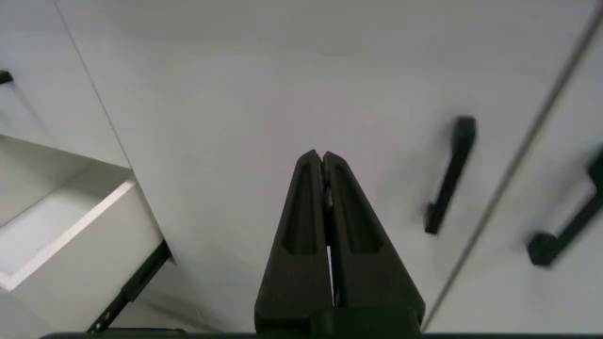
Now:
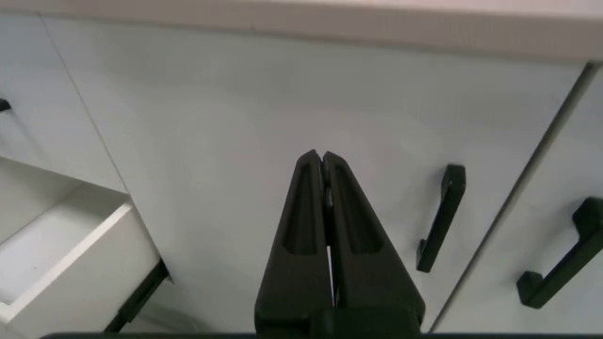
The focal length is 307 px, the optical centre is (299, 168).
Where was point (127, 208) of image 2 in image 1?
[130, 185]
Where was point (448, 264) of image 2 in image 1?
[457, 228]
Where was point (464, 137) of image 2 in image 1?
[474, 85]
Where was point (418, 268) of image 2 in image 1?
[427, 231]
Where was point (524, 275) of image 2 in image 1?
[536, 238]
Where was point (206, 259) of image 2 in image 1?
[209, 236]
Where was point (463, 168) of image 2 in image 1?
[473, 119]
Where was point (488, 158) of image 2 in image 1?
[499, 107]
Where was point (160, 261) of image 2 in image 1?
[163, 241]
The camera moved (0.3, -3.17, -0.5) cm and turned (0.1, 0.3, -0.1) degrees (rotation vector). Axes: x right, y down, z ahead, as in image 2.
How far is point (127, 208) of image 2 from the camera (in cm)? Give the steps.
In image 1: (130, 185)
Lens distortion: small
Corrected for the turn = (130, 185) rotated by (-0.1, -0.3, 0.1) degrees = (128, 185)
Disparity in y = 185 - 208 = -23 px
Pixels from centre = 185 - 168 = 17 px
Depth = (focal length × move down - pixels from centre × move ahead) / disparity = (307 × (-3.17) - 17 × (-0.5)) / (-23) = (-973.19 - (-8.5)) / (-23) = -964.69 / (-23) = 41.9 cm
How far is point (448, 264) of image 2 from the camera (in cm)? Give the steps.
In image 1: (457, 228)
Lens distortion: small
Corrected for the turn = (457, 228) rotated by (-0.1, -0.3, 0.1) degrees = (455, 229)
Disparity in y = 229 - 264 = -35 px
Pixels from centre = 229 - 168 = 61 px
Depth = (focal length × move down - pixels from centre × move ahead) / disparity = (307 × (-3.17) - 61 × (-0.5)) / (-35) = (-973.19 - (-30.5)) / (-35) = -942.69 / (-35) = 26.9 cm
